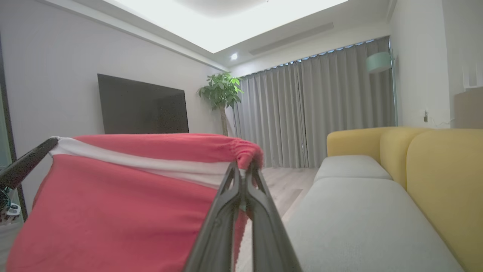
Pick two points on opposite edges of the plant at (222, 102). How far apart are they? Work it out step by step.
Actual size ≈ 70.4 cm
Endpoints: (211, 109), (242, 91)
Size in pixels = √((242 − 211)² + (109 − 91)²) = 36 px
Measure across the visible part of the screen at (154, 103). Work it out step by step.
Actual size ≈ 116.5 cm
Endpoints: (100, 104), (185, 103)
Size in pixels = √((185 − 100)² + (104 − 103)²) = 85 px
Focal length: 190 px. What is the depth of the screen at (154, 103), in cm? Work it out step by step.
Depth = focal length × actual size / size in pixels = 190 × 116.5 / 85 = 260.4 cm
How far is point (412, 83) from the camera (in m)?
1.944
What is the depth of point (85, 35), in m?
1.939
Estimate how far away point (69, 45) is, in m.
1.825
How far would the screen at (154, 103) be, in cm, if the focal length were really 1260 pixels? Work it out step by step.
Depth = focal length × actual size / size in pixels = 1260 × 116.5 / 85 = 1726.9 cm
